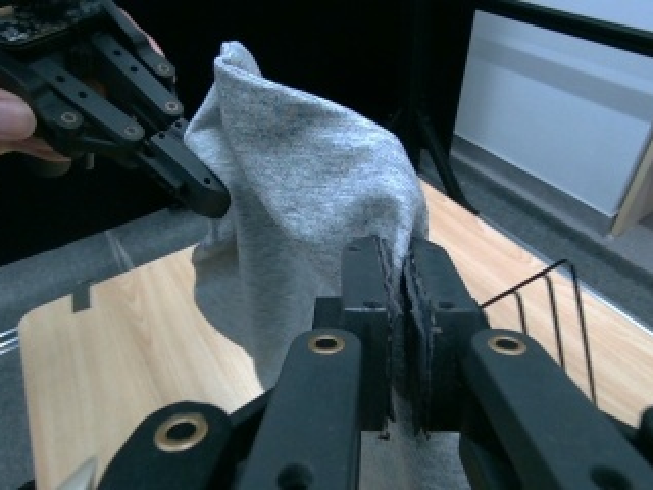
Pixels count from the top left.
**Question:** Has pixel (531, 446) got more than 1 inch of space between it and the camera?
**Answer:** yes

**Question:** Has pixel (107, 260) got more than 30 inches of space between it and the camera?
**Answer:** yes

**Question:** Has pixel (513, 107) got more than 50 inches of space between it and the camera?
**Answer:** yes

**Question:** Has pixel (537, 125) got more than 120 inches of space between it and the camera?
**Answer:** no

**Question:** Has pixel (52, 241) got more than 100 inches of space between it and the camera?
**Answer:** no

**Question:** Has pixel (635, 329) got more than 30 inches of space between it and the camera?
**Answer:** no

